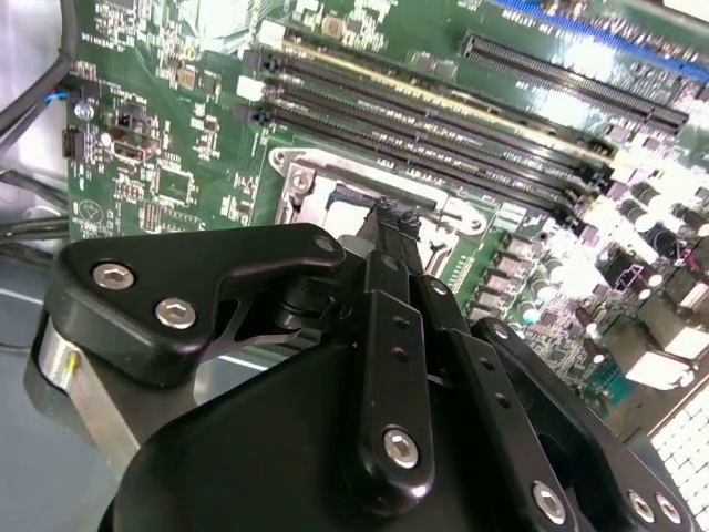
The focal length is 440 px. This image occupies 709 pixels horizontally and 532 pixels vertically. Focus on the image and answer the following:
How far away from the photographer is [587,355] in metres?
0.236

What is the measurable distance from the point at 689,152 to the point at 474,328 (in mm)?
137

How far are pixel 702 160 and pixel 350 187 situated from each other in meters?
0.147

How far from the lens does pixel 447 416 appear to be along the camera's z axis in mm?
84

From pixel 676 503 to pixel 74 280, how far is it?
0.371 ft

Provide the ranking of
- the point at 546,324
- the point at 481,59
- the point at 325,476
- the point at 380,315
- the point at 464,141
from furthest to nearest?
the point at 546,324, the point at 464,141, the point at 481,59, the point at 380,315, the point at 325,476

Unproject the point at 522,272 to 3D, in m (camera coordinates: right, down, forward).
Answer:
(0.083, 0.004, 0.213)

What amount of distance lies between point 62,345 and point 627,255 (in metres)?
0.219

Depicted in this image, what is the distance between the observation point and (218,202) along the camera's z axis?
0.209 m

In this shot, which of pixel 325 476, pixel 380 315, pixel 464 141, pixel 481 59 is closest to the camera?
pixel 325 476

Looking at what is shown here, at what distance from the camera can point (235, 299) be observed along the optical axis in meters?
0.091

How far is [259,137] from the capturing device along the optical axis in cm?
19.2

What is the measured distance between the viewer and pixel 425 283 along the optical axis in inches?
4.83

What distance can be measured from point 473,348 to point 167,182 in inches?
6.62

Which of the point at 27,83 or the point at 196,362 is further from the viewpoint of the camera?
the point at 27,83

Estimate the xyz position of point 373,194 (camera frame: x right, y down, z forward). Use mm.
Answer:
(9, -31, 195)

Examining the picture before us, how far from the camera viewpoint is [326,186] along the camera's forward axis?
7.62 inches

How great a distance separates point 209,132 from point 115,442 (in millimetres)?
155

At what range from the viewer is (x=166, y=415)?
2.65 inches

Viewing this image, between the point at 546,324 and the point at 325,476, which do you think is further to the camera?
the point at 546,324

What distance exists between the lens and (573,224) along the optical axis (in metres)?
0.187

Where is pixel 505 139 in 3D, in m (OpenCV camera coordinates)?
(0.063, -0.051, 0.181)

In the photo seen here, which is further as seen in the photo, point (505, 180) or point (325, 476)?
point (505, 180)
